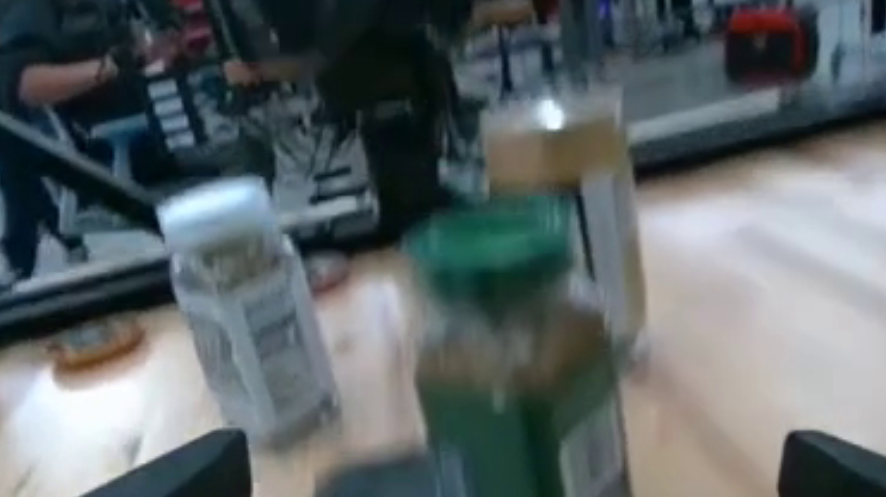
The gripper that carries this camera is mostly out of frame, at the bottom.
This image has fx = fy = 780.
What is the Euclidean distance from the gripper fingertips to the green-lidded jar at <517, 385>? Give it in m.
0.079m.
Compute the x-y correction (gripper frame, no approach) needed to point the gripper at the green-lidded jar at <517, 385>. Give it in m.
0.006m to the right, 0.022m down.
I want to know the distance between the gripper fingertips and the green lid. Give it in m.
0.080m.
